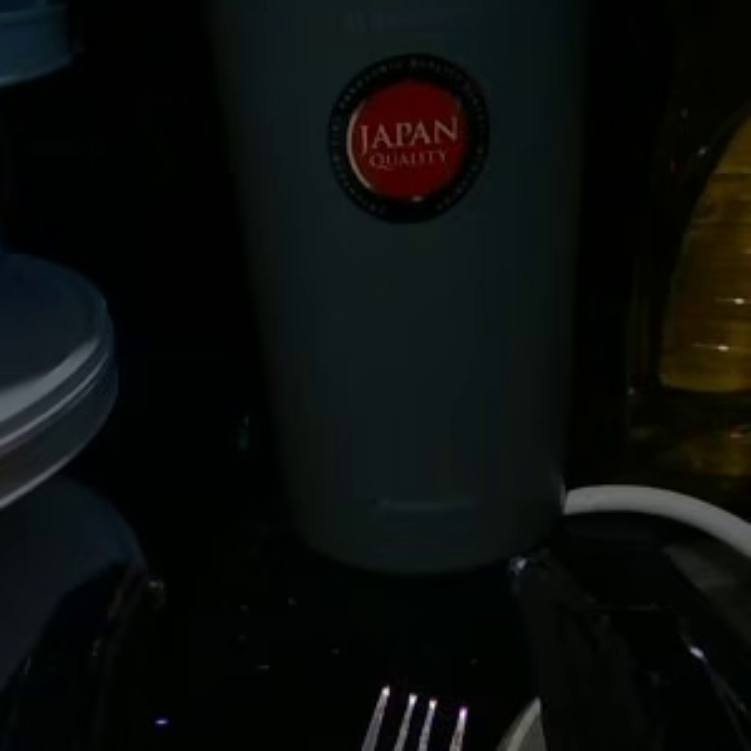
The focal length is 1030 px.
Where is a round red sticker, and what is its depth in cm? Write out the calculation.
Position in the image: (410, 116)
Edge pixels: (409, 59), (409, 219)
Apparent span = 219 - 59 = 160 px
Physical span ≈ 4.4 cm
Distance = focal length * physical span / apparent span = 1030 * 4.4 / 160 = 28.3 cm
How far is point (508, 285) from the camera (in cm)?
31.3
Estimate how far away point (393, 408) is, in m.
0.331
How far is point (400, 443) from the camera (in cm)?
33.8
